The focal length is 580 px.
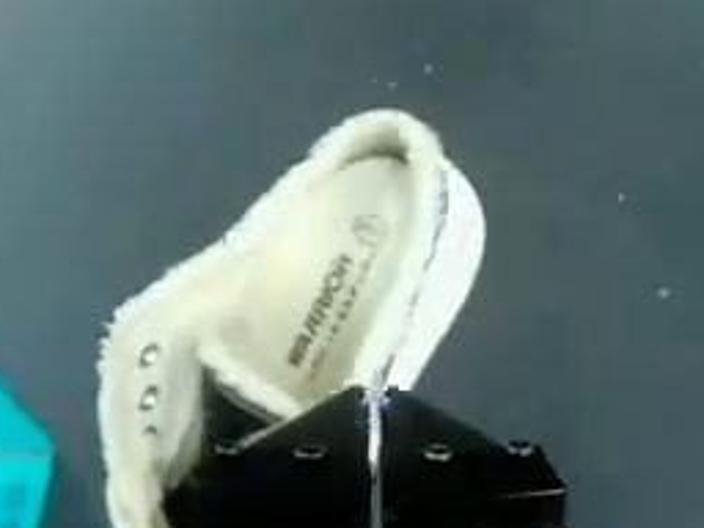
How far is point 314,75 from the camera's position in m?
0.293

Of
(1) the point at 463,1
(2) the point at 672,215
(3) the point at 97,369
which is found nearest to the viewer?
(2) the point at 672,215

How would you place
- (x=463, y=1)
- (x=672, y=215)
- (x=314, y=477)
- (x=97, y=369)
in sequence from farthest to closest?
1. (x=97, y=369)
2. (x=463, y=1)
3. (x=672, y=215)
4. (x=314, y=477)

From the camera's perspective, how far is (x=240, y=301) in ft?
0.711

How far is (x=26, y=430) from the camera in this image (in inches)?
12.41

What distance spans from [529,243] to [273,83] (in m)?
0.161

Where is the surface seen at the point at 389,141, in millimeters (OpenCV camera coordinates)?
(14, -47, 218)

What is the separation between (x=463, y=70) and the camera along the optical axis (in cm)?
26.1

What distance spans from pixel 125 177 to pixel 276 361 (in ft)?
0.566

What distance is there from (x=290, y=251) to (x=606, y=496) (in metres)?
0.163

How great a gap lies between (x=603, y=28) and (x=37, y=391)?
0.387 metres

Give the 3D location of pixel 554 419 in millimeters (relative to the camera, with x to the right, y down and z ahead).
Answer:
(81, 65, 221)

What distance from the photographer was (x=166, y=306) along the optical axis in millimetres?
193

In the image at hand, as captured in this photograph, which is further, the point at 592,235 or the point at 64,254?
the point at 64,254

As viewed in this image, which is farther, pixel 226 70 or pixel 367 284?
pixel 226 70

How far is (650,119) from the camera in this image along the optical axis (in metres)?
0.223

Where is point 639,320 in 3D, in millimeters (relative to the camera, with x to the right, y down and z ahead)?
(115, 25, 214)

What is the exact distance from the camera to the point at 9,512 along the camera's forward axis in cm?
28.8

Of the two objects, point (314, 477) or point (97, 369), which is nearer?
point (314, 477)

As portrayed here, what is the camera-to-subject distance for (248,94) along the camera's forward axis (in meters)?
0.308

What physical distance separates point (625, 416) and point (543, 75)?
15.4 cm

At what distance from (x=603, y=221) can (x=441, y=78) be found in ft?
0.337

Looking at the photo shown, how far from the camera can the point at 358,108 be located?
27.9 cm
